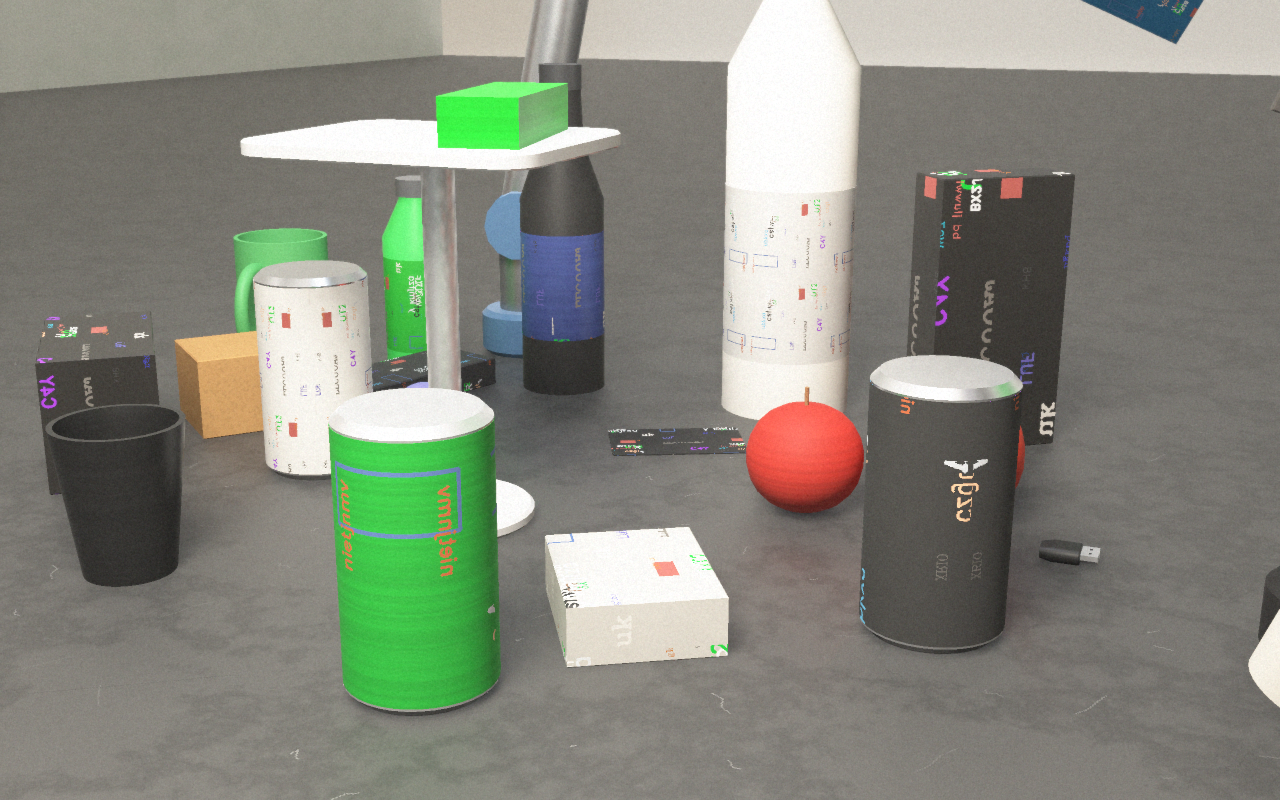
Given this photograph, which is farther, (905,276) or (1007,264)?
(905,276)

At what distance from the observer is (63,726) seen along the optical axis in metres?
0.59

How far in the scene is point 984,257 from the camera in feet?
2.96

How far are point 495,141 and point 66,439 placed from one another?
24.7cm

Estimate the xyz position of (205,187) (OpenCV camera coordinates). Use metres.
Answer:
(-0.624, -0.305, 2.113)

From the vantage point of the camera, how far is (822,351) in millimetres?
987

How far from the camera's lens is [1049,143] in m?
2.72

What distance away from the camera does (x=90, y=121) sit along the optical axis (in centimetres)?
309.0

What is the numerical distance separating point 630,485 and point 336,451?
31.7 cm

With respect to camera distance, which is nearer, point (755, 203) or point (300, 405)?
point (300, 405)

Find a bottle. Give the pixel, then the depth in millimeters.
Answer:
[563,265], 1033 millimeters

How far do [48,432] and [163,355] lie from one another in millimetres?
474

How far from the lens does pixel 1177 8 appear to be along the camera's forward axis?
1.09 m

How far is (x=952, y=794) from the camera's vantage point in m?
0.54

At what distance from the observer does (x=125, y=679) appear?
627 mm

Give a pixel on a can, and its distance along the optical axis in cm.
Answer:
(939, 502), 63.0 cm

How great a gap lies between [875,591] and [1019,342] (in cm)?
32.0

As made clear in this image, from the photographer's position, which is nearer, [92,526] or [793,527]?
[92,526]

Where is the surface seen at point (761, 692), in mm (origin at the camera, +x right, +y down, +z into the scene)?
(51, 123, 617)
